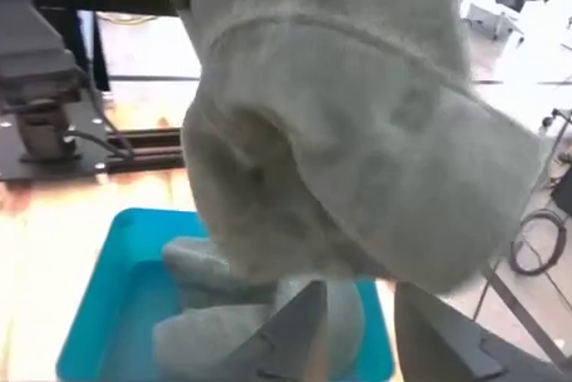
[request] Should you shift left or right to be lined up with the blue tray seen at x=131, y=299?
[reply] left
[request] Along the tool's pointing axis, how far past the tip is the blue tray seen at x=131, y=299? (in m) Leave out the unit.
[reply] 0.258
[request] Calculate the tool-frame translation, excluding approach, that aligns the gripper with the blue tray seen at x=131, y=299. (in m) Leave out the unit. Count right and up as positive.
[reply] [-0.207, -0.154]
